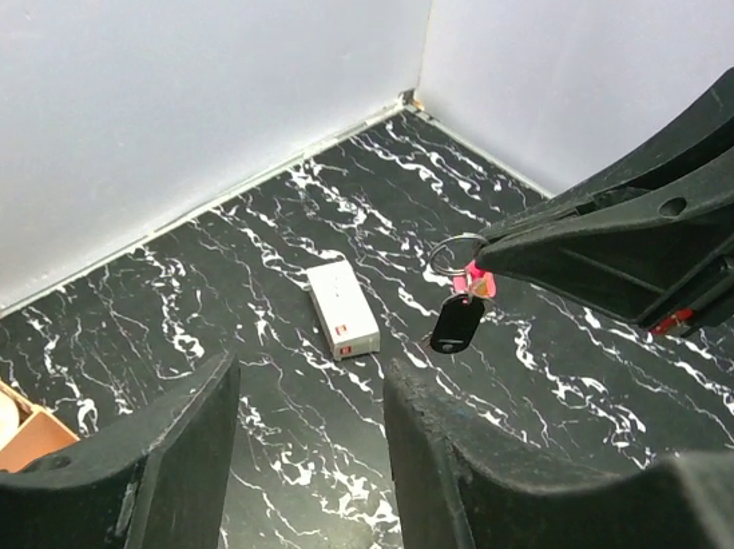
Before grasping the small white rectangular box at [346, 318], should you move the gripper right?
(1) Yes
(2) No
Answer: 1
